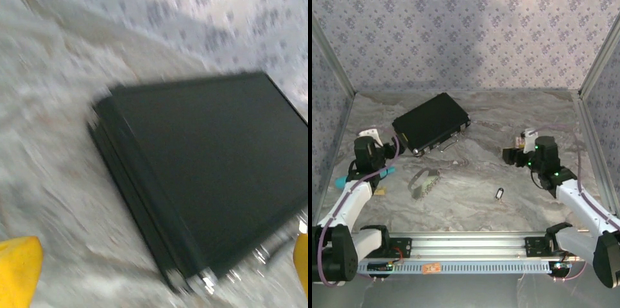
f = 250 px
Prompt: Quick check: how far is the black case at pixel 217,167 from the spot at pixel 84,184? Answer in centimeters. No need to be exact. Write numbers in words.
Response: Fourteen centimetres

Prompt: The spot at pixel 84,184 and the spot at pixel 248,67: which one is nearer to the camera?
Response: The spot at pixel 84,184

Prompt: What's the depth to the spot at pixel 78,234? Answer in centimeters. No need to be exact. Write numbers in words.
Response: Twenty-three centimetres

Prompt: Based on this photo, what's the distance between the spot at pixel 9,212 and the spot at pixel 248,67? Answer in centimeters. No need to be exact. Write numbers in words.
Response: Forty-seven centimetres

